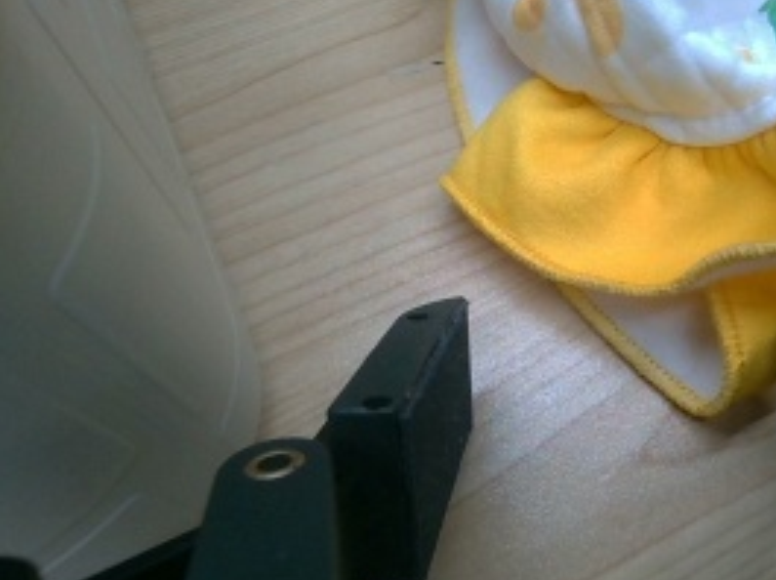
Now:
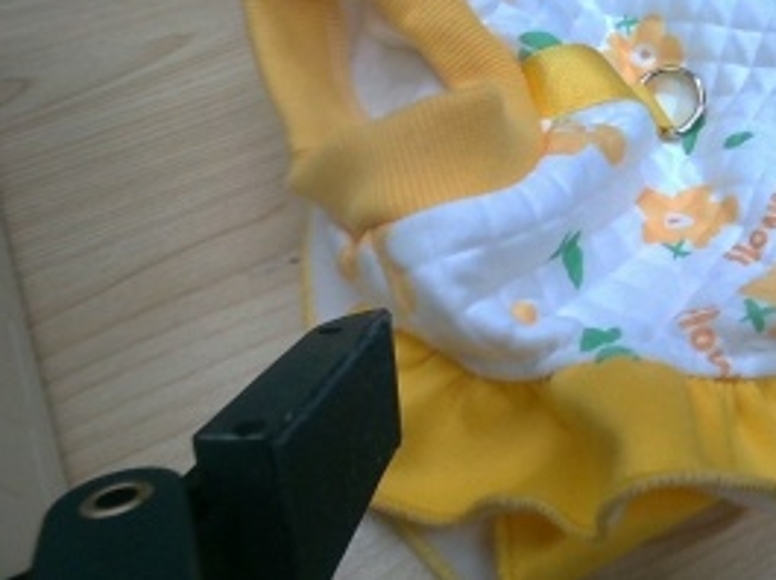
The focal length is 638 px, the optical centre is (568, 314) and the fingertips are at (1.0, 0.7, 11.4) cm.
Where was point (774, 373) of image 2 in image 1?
out of view
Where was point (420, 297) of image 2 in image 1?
[629, 21]
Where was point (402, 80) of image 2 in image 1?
out of view
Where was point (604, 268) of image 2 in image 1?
out of view
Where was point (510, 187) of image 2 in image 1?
out of view
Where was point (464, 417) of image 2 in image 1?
[658, 193]
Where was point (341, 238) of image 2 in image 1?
out of view
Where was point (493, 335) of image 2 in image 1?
[716, 67]
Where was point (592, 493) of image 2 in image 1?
out of view
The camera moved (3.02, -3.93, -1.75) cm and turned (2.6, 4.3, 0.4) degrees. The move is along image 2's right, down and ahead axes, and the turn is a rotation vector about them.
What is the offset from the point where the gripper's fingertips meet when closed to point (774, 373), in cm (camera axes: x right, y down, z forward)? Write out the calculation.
Match in image 1: out of view, so can't triangulate
Depth by eye: about 14.0 cm
Right of the camera = (x - centre x) * depth / focal length = (774 - 568) * 14.0 / 638 = 4.5 cm
Down from the camera = (y - centre y) * depth / focal length = (373 - 314) * 14.0 / 638 = 1.3 cm
Offset = (right, down, depth) - fingertips = (4.5, 1.3, 14.0) - (1.0, 0.7, 11.4) = (3.5, 0.6, 2.6) cm
Between the fingers? no
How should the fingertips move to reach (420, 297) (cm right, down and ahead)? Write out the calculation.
Match in image 1: (629, 21)
Lens distortion: small
Corrected for the turn = (629, 21) rotated by (-2.6, -4.3, -0.4) degrees = (578, 56)
Shift in y = 56 - 297 = -241 px
Pixels from centre = 56 - 314 = -258 px
Depth = (focal length * move down - pixels from centre * move ahead) / shift = (638 * (-3.93) - (-258) * (-1.75)) / (-241) = (-2507.34 - 451.5) / (-241) = -2958.84 / (-241) = 12.3 cm
Right of the camera = (x - centre x) * depth / focal length = (420 - 568) * 12.3 / 638 = -2.9 cm
Down from the camera = (y - centre y) * depth / focal length = (297 - 314) * 12.3 / 638 = -0.3 cm
Offset = (right, down, depth) - fingertips = (-2.9, -0.3, 12.3) - (1.0, 0.7, 11.4) = (-3.9, -1.0, 0.9) cm
Between the fingers? maybe
